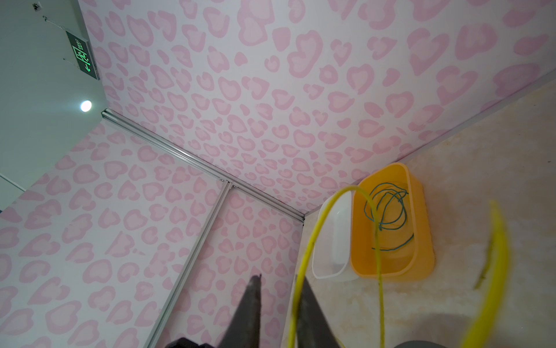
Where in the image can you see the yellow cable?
[304, 259]

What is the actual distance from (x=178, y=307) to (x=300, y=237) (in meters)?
0.557

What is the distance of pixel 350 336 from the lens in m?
0.444

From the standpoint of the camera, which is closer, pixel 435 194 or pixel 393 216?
pixel 435 194

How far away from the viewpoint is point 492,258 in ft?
0.960

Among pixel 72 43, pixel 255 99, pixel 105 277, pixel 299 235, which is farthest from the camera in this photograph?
pixel 72 43

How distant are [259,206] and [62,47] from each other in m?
2.044

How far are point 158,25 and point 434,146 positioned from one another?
2.434 ft

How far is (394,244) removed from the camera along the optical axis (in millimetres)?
444

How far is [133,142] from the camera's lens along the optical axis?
0.808 m

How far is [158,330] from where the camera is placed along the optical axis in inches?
22.98

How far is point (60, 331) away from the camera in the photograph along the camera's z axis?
1.745ft

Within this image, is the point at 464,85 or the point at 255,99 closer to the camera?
the point at 464,85

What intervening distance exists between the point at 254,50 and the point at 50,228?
31.38 inches

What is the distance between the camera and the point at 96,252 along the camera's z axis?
0.628 meters

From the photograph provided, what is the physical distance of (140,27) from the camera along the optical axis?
516 mm

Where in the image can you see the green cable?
(388,217)

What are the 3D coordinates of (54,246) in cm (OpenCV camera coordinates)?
(-67.9, 20.3, 59.3)

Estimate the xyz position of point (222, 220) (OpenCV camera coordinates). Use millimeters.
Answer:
(-230, 183, 834)
